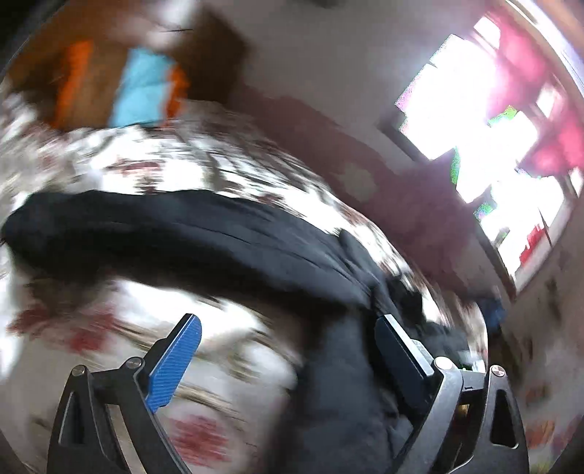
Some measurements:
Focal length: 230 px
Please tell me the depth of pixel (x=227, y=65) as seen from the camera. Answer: The camera is 80.3 centimeters from pixel (x=227, y=65).
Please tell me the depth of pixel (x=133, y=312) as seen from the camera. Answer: The camera is 10.8 centimeters from pixel (x=133, y=312).
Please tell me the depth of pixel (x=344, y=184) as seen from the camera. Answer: The camera is 113.7 centimeters from pixel (x=344, y=184).
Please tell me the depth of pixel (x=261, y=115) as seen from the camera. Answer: The camera is 106.2 centimeters from pixel (x=261, y=115).
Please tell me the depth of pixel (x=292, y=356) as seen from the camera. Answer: The camera is 16.1 centimeters from pixel (x=292, y=356).
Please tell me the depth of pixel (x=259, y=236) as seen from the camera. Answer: The camera is 20.9 centimeters from pixel (x=259, y=236).
